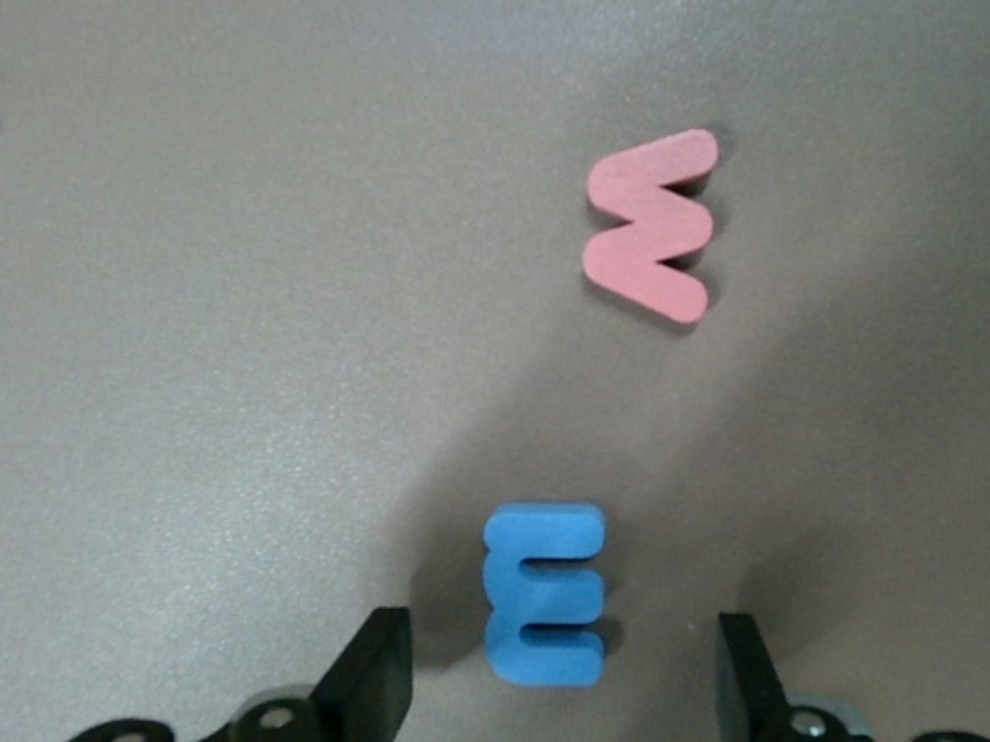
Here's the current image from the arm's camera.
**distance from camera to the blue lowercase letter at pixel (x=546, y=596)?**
151 mm

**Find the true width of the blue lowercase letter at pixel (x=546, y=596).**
24 mm

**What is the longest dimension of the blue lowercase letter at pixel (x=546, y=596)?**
37 mm

